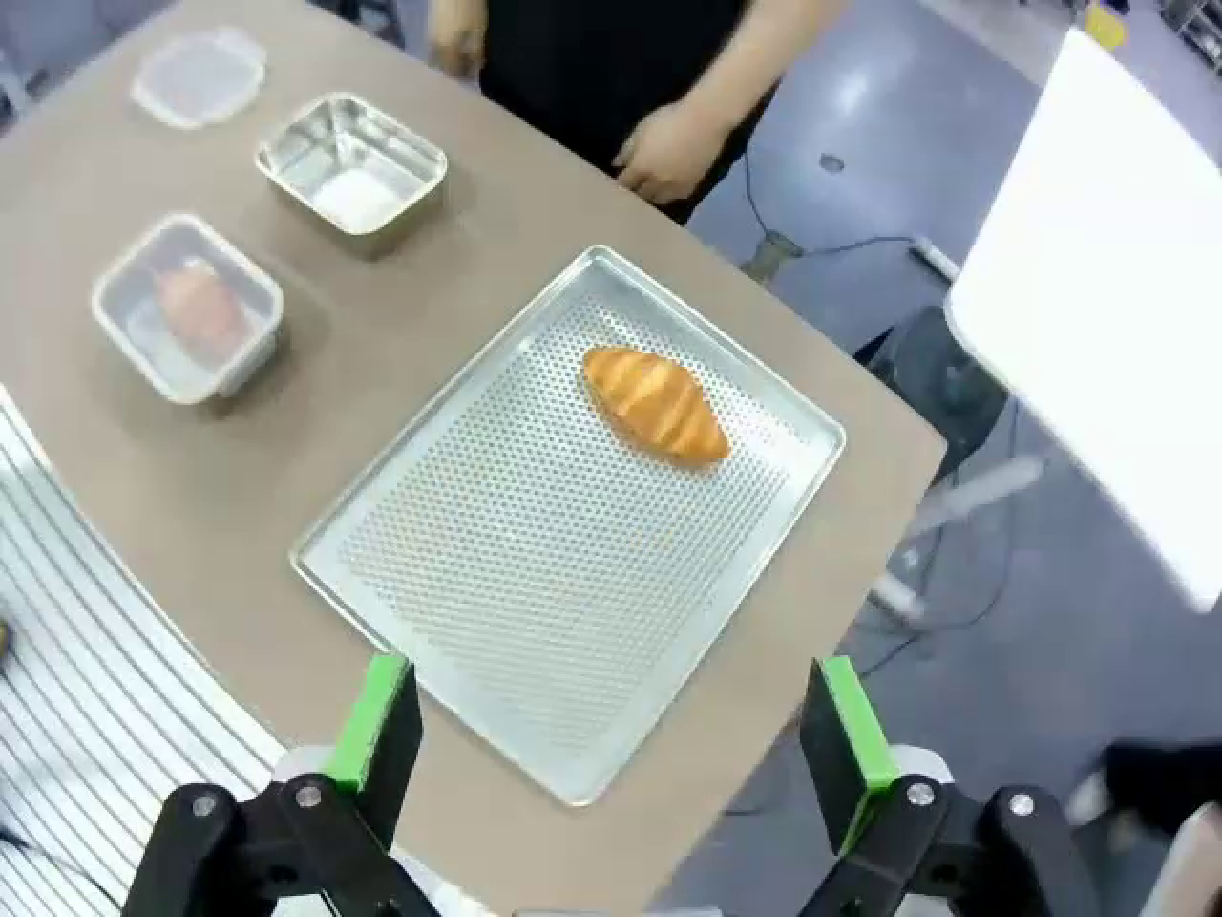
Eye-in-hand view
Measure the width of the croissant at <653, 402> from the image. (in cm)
8
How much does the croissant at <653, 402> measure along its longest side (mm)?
137
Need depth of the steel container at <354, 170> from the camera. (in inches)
25
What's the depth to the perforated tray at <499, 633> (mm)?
528
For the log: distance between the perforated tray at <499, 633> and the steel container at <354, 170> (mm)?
488
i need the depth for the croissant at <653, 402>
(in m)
0.56
